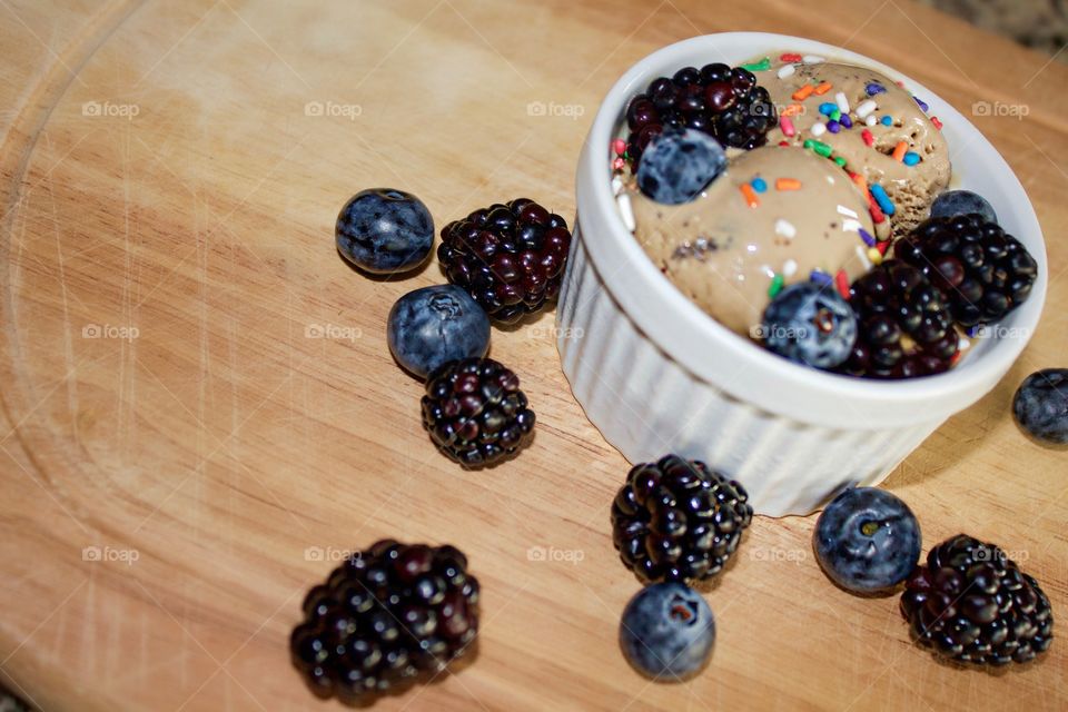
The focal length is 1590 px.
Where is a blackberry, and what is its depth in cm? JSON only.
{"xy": [385, 620], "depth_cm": 26.3}
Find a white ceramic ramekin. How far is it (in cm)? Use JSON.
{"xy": [733, 376], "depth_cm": 27.5}
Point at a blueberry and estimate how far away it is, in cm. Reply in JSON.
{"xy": [867, 540], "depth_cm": 29.5}
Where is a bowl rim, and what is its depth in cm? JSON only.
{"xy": [730, 346], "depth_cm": 27.1}
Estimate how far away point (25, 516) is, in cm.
28.7
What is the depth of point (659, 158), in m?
0.282
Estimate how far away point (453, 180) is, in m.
0.347
